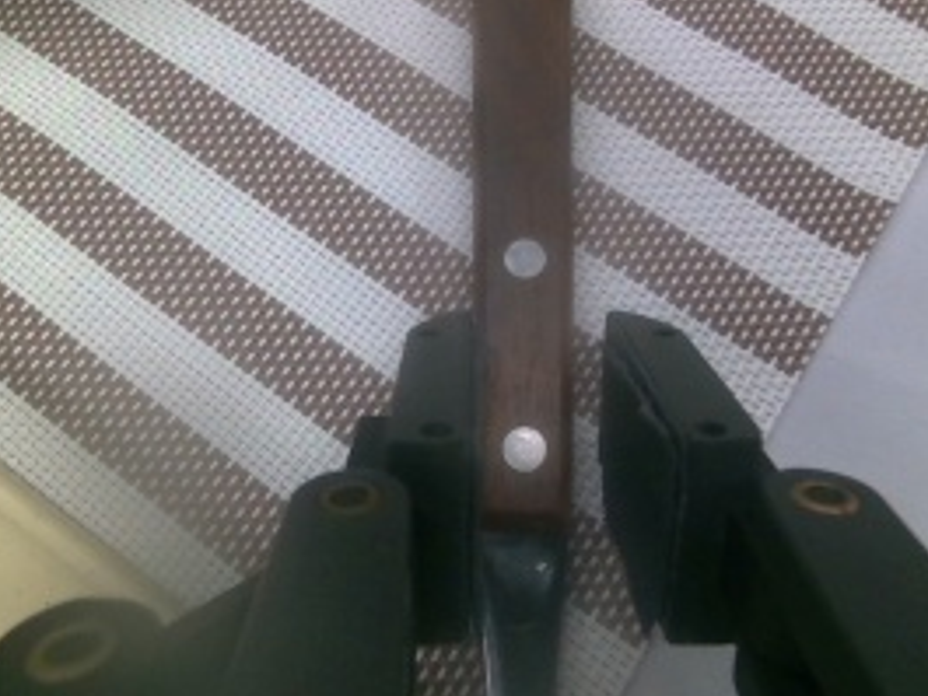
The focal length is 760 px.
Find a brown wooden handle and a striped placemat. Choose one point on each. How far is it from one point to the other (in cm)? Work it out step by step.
Brown wooden handle: at (513, 124), depth: about 9.6 cm
Striped placemat: at (99, 120), depth: about 12.5 cm
Offset across the image: about 6.7 cm
Depth offset = 12.5 - 9.6 = 2.9 cm
Straight-line distance = sqrt(offset across the image^2 + depth offset^2) = sqrt(6.7^2 + 2.9^2) = 7.3 cm
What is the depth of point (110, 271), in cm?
11.8
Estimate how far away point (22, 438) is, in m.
0.111
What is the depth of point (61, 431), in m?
0.112
